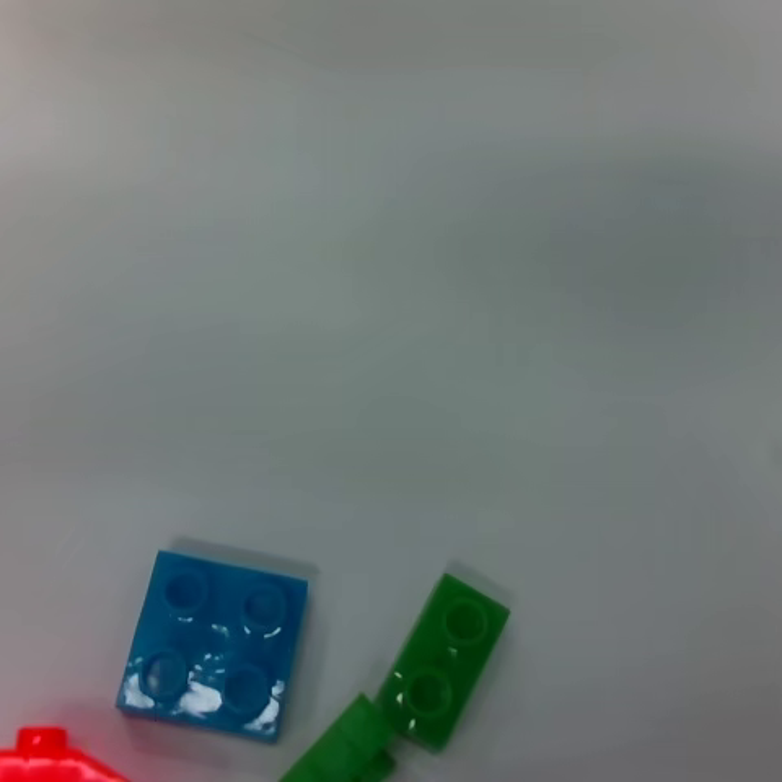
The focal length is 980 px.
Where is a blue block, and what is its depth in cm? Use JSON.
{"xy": [217, 628], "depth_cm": 19.2}
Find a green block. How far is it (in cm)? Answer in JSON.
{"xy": [424, 696], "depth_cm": 19.0}
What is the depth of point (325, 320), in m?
0.230
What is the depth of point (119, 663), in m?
0.198
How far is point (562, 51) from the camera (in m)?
0.266
